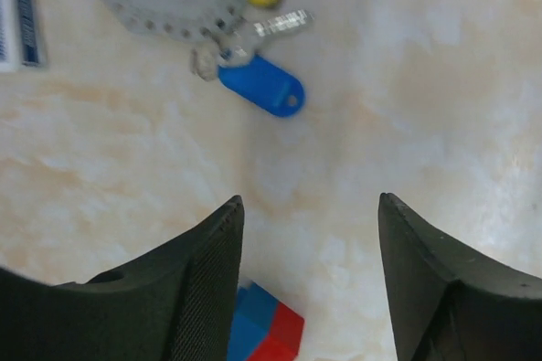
The physical length of the blue key near (268, 87) comes to roughly 4.0 centimetres.
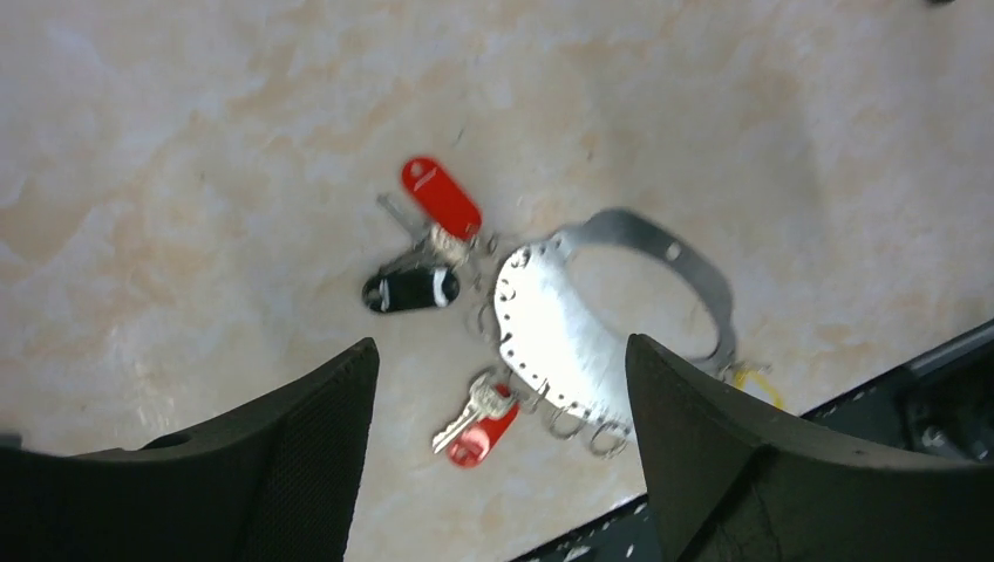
The physical length of the red key near (433, 187) comes to roughly 5.0 centimetres.
